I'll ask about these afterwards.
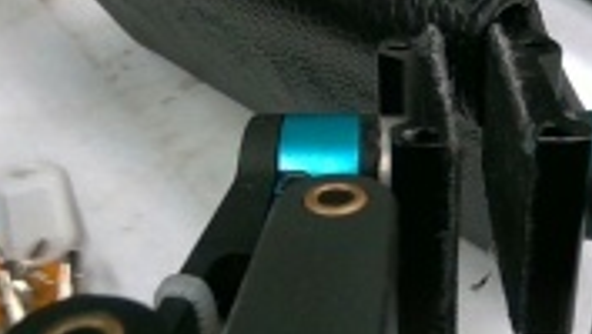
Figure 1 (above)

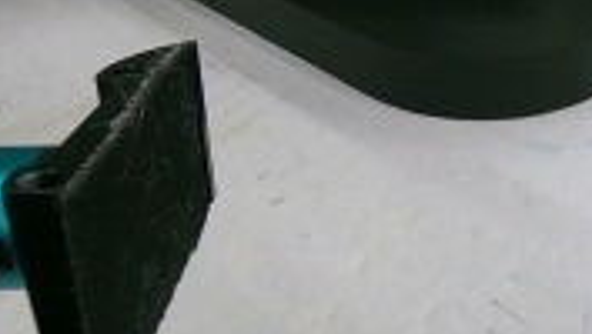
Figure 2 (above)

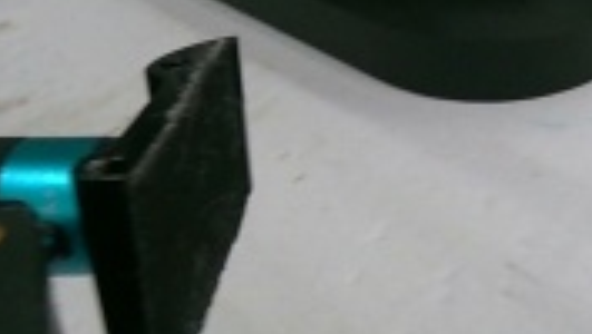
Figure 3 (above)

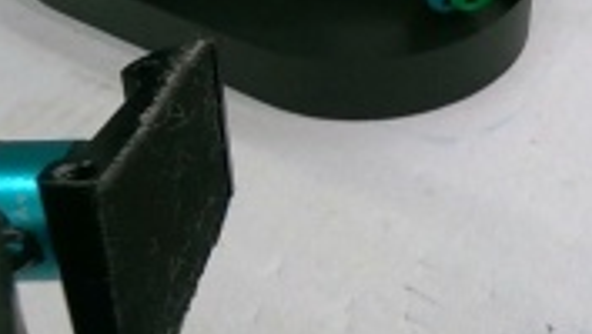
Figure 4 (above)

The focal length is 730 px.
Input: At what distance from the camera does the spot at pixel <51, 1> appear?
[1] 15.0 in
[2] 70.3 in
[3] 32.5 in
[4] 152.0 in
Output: 1
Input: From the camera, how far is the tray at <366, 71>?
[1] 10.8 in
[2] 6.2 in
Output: 1
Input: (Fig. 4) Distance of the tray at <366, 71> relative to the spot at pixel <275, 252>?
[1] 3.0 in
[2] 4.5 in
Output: 1
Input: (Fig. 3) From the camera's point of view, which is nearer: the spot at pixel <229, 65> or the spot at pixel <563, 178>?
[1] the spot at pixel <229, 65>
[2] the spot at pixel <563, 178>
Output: 1
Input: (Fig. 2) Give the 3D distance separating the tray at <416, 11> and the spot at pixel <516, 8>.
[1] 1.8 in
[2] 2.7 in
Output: 1
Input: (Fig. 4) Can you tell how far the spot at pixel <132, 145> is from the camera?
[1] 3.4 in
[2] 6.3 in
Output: 1
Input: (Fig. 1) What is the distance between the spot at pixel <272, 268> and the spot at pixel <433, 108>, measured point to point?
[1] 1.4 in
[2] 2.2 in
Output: 1
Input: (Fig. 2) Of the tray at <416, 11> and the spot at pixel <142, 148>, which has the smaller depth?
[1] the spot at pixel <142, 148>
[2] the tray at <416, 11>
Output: 1
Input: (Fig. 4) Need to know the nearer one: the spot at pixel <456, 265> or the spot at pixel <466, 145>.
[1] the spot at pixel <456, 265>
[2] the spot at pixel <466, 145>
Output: 1
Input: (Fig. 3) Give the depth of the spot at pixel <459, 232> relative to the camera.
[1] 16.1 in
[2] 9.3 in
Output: 2
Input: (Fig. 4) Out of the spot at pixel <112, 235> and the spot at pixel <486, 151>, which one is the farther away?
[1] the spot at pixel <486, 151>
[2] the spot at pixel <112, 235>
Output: 1
